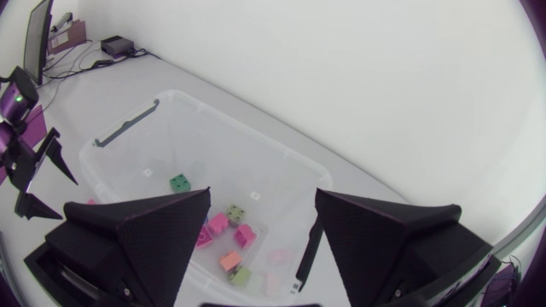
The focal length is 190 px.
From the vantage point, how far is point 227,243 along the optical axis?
30.4 centimetres

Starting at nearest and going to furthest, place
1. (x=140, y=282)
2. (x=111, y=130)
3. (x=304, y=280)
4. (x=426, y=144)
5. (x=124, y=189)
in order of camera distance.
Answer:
1. (x=140, y=282)
2. (x=304, y=280)
3. (x=111, y=130)
4. (x=124, y=189)
5. (x=426, y=144)

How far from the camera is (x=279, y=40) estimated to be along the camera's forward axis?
0.462m

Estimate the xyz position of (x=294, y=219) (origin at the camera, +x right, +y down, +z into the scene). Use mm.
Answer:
(46, 118, 283)

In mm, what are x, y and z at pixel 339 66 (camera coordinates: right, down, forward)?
(184, -190, 428)

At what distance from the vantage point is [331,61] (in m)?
0.432

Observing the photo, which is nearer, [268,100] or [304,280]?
[304,280]

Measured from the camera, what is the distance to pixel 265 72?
1.753 ft

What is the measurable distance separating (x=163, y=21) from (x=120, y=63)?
0.264 meters

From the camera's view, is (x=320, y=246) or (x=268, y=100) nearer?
(x=320, y=246)

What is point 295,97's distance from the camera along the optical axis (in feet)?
1.758

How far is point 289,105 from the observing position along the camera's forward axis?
55.9 cm

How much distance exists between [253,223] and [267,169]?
135 mm

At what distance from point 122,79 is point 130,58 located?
0.214 m

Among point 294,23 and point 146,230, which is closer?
point 146,230

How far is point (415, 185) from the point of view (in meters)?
0.476

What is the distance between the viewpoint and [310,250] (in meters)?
0.158

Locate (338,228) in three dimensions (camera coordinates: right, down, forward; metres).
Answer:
(0.034, 0.040, 0.081)

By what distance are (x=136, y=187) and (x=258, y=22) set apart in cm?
50.0

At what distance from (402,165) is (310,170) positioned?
414mm

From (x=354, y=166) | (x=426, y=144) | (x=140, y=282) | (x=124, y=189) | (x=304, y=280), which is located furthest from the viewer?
(x=354, y=166)

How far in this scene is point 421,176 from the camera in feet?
1.475

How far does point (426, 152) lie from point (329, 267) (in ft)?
1.340
